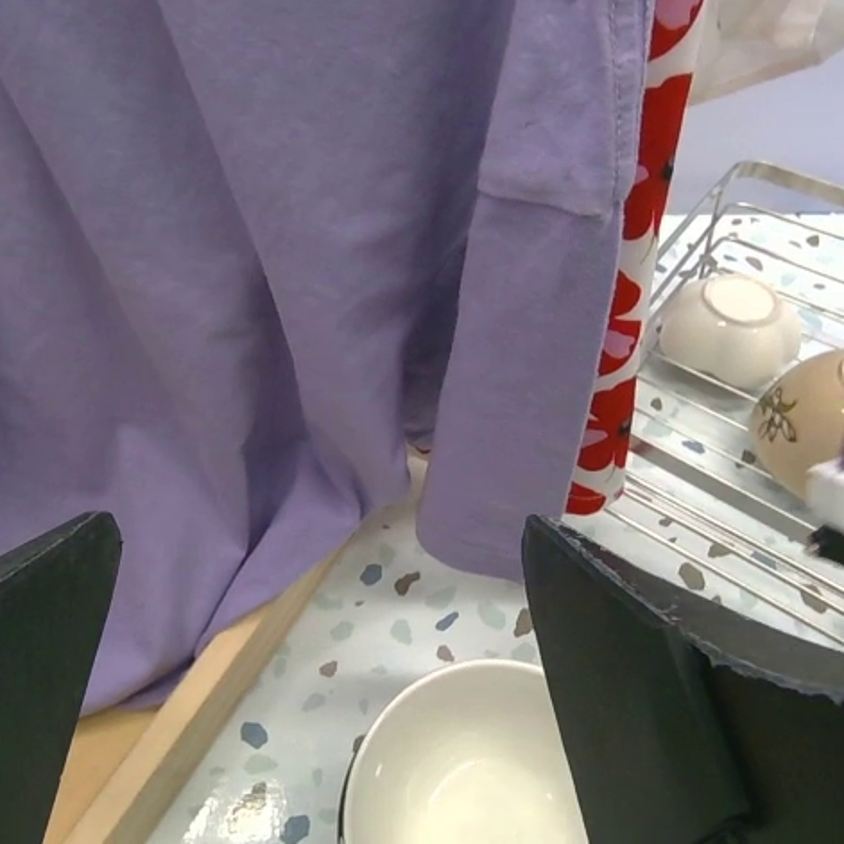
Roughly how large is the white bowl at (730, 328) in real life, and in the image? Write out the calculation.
Real span ≈ 9.4 cm
Edge pixels: (668, 301), (796, 354)
Span in the image = sqrt((796 - 668)^2 + (354 - 301)^2) = 139 px
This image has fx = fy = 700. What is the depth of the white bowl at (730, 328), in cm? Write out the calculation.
Depth = focal length * real span / span in the image = 700 * 9.4 / 139 = 47.3 cm
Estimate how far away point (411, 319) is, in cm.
27.4
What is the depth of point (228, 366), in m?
0.295
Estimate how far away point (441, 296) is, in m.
0.276
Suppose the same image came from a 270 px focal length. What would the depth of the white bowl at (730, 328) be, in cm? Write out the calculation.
Depth = focal length * real span / span in the image = 270 * 9.4 / 139 = 18.3 cm
